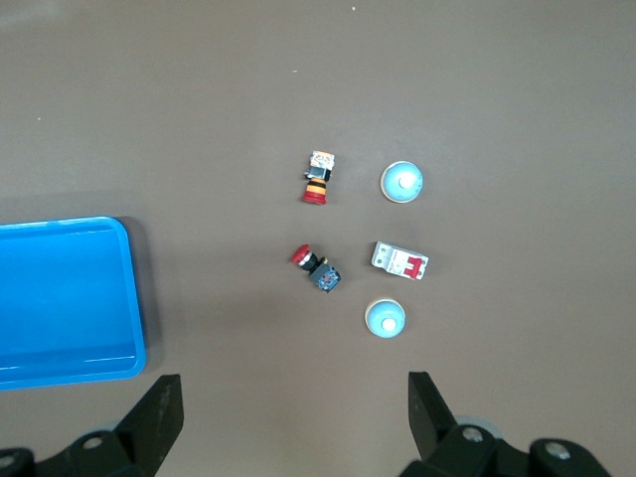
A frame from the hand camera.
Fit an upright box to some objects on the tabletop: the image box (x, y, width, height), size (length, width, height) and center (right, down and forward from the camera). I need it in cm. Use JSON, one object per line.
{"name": "light blue round object", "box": [381, 161, 43, 42], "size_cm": [5.9, 5.9, 4.1], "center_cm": [12.7, -8.6, 58.8]}
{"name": "light blue round object", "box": [365, 298, 40, 40], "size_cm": [5.8, 5.4, 3.8], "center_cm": [10.6, 12.5, 61.4]}

